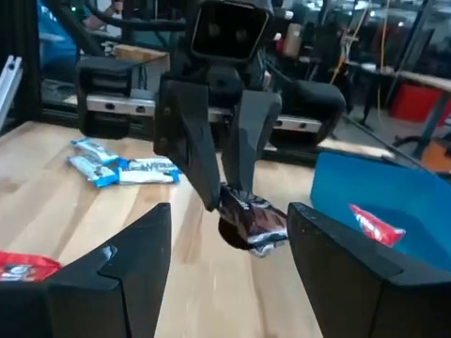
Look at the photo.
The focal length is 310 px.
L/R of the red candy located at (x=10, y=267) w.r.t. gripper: left
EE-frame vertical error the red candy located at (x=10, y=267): down 0.101 meters
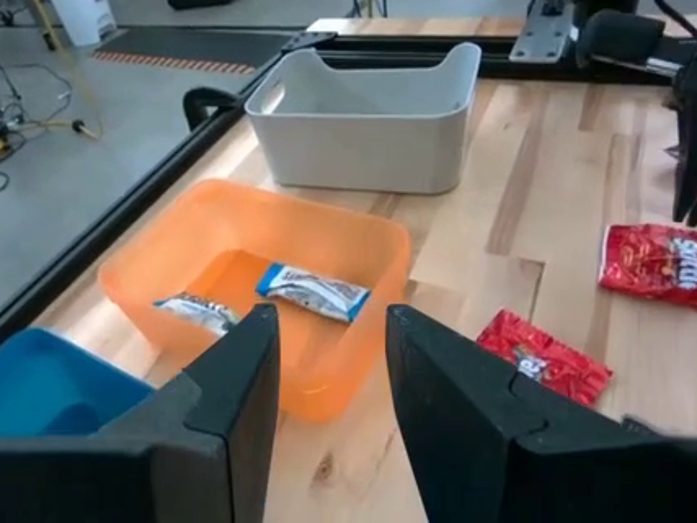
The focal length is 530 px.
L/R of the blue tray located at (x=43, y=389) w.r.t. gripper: left
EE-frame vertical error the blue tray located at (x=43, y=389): down 0.158 meters
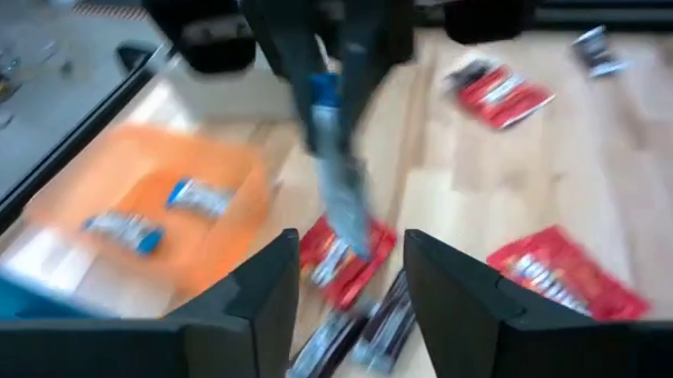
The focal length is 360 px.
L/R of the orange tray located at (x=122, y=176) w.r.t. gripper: left
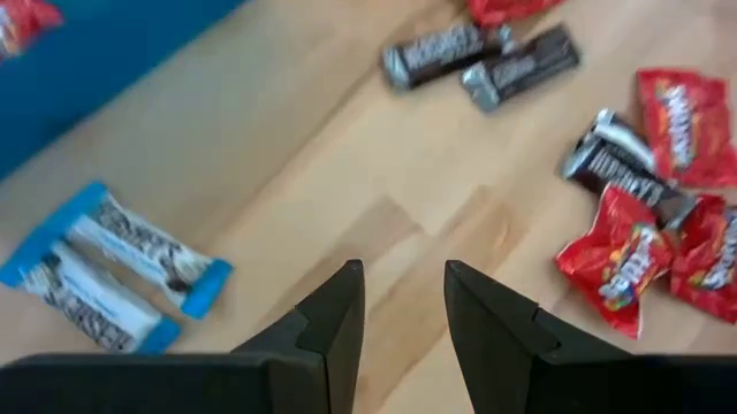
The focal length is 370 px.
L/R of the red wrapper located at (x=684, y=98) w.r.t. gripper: right
